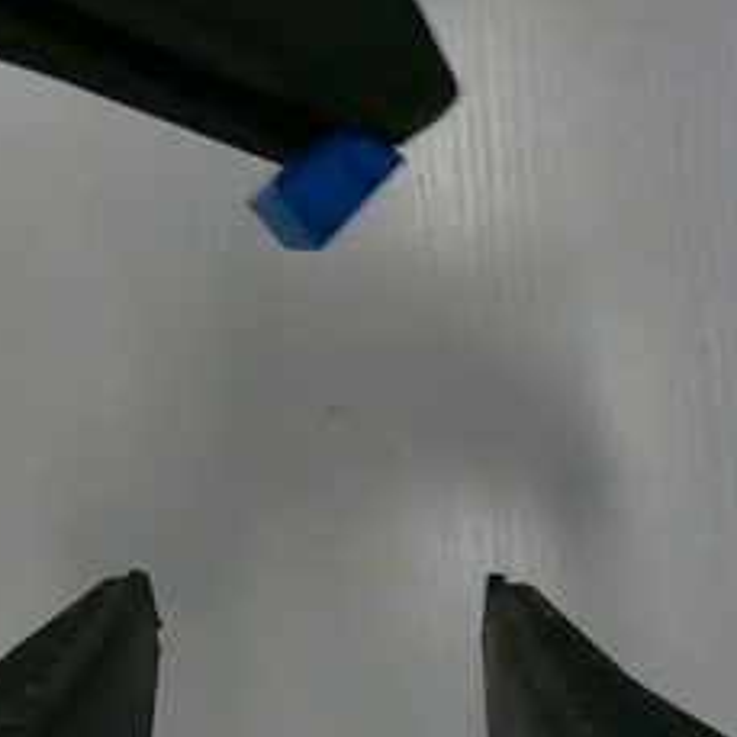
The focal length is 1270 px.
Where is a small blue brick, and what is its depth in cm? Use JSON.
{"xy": [320, 191], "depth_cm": 14.7}
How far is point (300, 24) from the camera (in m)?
0.139
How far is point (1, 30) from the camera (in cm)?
14.1
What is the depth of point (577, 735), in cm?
9.7
